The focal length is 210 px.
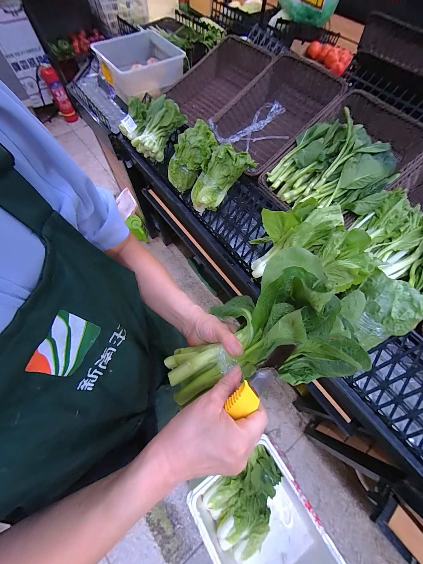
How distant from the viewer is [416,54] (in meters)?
0.646

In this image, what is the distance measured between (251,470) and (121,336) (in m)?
1.106

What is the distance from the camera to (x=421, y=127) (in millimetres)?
566

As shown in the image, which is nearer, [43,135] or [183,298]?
[43,135]

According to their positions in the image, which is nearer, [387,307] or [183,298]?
[183,298]

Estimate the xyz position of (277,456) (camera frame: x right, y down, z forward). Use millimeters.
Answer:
(300, 794, 950)

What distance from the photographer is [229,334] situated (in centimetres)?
26.7

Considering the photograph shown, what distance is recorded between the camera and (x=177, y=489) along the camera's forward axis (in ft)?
3.645

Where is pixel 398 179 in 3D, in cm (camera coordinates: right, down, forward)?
(50.9, -28.1, 56.7)

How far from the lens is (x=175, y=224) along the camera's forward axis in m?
1.025

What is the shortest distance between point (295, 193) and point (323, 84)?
416 mm

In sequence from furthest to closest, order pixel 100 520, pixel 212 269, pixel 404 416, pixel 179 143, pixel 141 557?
pixel 141 557
pixel 212 269
pixel 179 143
pixel 404 416
pixel 100 520

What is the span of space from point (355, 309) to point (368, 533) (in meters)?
1.578

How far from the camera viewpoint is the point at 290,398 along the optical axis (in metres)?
1.252

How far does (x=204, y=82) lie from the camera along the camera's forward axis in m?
0.877

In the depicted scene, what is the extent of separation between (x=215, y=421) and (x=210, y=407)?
0.041 ft

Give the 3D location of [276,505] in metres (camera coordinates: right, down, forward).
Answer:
(0.335, 1.140, 1.065)

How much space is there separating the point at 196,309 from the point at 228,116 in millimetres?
793

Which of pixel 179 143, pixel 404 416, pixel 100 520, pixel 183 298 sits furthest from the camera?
pixel 179 143

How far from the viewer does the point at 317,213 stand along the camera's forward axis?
481 mm

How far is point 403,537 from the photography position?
0.586 m

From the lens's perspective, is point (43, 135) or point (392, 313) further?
point (392, 313)

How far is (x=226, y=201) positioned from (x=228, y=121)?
0.320 m
